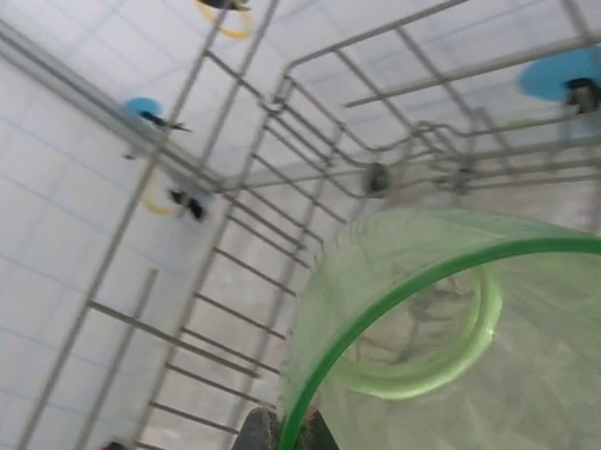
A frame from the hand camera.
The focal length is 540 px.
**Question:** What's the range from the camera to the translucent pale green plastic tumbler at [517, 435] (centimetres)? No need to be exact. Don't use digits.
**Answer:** thirteen centimetres

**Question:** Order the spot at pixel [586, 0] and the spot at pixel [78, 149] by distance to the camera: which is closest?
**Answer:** the spot at pixel [586, 0]

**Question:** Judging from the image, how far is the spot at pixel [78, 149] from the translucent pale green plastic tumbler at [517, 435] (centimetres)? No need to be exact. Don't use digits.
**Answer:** seventy-three centimetres

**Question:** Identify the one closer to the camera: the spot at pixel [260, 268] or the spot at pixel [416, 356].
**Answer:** the spot at pixel [416, 356]

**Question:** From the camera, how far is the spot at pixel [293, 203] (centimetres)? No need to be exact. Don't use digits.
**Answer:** sixty-seven centimetres

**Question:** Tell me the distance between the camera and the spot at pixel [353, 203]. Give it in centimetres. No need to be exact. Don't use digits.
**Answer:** fifty-nine centimetres

